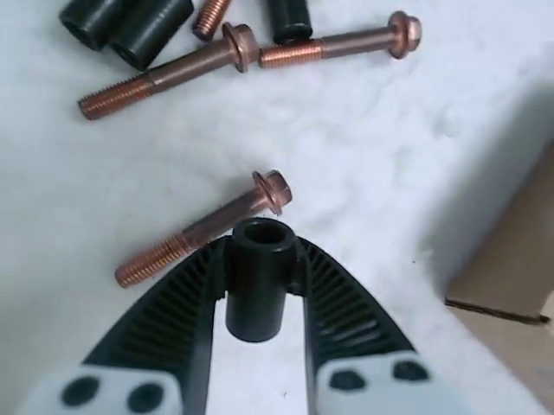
closer one? point <170, 89> / the black cylindrical sleeve at pixel <257, 298>
black cylindrical sleeve at pixel <257, 298>
I'm wondering how far the black cylindrical sleeve at pixel <257, 298> is from point <478, 54>. (in centimetres) Leave out the unit.
16.8
Between point <467, 322> and point <530, 188>, how far is it (centimetres)? Leave out the unit.
7.0
What's the distance from my viewpoint to point <530, 188> (centimetres)? Leave out the unit.
18.3
Which is the more faraway one, point <117, 76> or point <123, 368>?
point <117, 76>
Is point <467, 322> less than 30 cm away from where the picture was taken?
Yes
